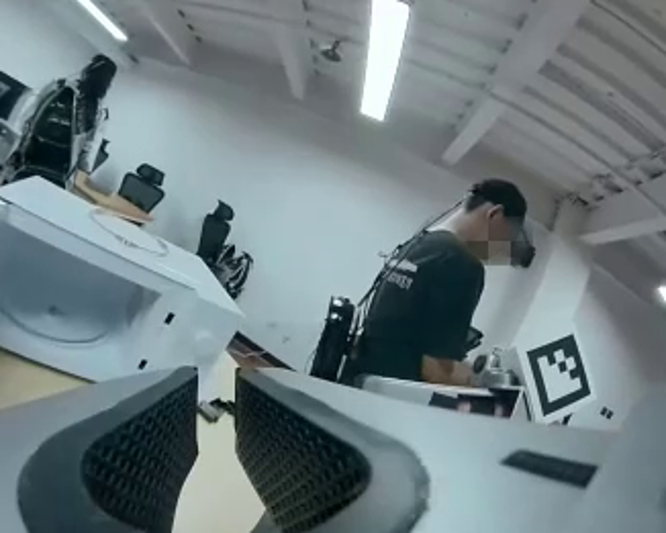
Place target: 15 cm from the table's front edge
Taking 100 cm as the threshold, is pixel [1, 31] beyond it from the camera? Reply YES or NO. YES
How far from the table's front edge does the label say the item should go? 15 cm
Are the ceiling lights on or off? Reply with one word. On
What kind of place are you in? An indoor workspace with white walls
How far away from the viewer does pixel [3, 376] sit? 28.1 cm
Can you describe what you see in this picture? Beyond your two dark textured gripper fingers, a person in a dark shirt and headgear stands working at a table, with a white microwave to the left, office chairs by the wall and a black-and-white square marker on the right.
